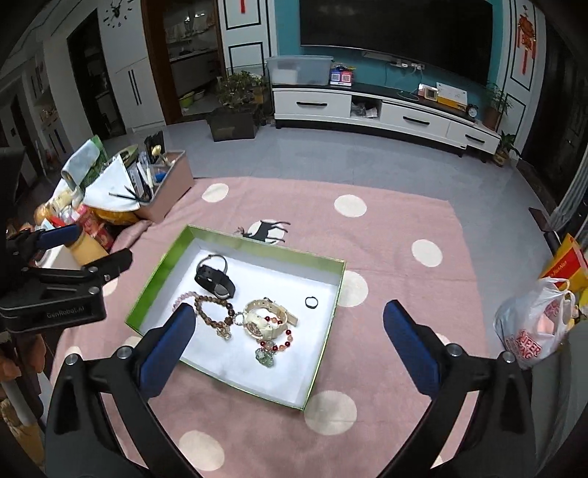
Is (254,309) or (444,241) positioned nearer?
(254,309)

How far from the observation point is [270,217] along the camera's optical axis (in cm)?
47.7

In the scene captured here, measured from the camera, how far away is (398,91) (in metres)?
1.432

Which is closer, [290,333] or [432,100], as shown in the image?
[290,333]

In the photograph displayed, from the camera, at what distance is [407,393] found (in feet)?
0.792

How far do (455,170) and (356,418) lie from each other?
1.848m

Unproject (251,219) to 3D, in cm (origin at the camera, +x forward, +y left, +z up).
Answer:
(47.6, 8.3, 4.2)

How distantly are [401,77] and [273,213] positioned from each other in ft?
6.140

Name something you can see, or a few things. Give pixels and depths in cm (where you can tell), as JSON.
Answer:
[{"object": "ring", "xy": [311, 302]}, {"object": "black watch", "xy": [214, 279], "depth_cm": 32.3}, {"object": "green-walled tray", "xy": [332, 294]}]

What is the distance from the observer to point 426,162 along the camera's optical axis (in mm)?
1420

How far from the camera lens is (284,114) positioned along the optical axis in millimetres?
1633

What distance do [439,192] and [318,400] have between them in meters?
1.413

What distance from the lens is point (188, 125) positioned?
206.4 centimetres

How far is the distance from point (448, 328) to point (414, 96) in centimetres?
184.4

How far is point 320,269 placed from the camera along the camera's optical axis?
34.2 cm

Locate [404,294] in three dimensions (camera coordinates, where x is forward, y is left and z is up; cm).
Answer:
(34.7, -19.5, -9.5)

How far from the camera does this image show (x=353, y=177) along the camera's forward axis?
1.291 metres

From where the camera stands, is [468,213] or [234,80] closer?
[468,213]
